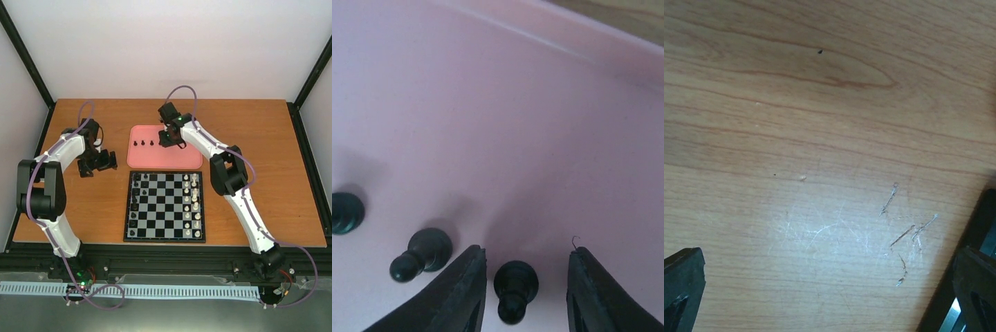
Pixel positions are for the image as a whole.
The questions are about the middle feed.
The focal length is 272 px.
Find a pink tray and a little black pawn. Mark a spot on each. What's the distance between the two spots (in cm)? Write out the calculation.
Pink tray: pixel (595, 131), depth ~ 9.7 cm
Little black pawn: pixel (516, 285), depth ~ 8.6 cm
Gap across the image ~ 5.8 cm
Depth gap = 9.7 - 8.6 = 1.1 cm
Straight-line distance = sqrt(gap across the image**2 + depth gap**2) = sqrt(5.8**2 + 1.1**2) = 5.9 cm
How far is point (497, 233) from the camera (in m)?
0.098
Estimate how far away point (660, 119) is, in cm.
9.5
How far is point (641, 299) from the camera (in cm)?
9.5
